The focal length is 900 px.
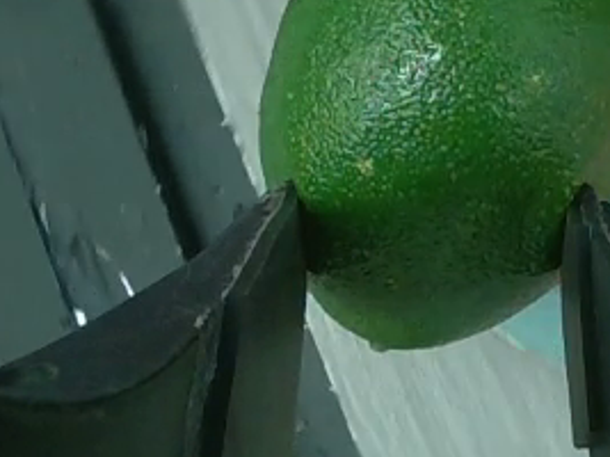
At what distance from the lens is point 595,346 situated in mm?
123

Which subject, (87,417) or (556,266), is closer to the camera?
(87,417)

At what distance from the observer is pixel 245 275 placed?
110mm

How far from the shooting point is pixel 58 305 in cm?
43.7

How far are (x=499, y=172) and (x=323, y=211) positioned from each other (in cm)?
2.8

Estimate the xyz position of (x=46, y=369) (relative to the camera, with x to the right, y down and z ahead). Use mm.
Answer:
(-21, 12, 83)

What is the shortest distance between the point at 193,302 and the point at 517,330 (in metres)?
0.278

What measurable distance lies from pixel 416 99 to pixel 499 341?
0.883 ft

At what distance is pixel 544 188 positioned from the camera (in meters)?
0.132

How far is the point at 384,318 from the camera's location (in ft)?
0.488

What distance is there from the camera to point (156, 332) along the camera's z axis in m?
0.094

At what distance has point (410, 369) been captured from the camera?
39.2 centimetres

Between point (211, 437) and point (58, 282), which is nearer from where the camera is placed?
point (211, 437)

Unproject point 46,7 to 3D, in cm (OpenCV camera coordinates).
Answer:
(-11.7, -10.2, 42.6)

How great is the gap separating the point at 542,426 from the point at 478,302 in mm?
253

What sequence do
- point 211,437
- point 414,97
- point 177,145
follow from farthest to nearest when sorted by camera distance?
point 177,145, point 414,97, point 211,437

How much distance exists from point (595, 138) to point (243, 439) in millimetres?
71

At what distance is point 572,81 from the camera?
0.417 feet

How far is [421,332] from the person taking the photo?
0.494 feet

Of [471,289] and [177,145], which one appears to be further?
[177,145]

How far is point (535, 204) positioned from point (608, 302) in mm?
26

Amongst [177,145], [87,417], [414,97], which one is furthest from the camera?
[177,145]

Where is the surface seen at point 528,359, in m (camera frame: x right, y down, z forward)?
(0.094, 0.055, 0.375)
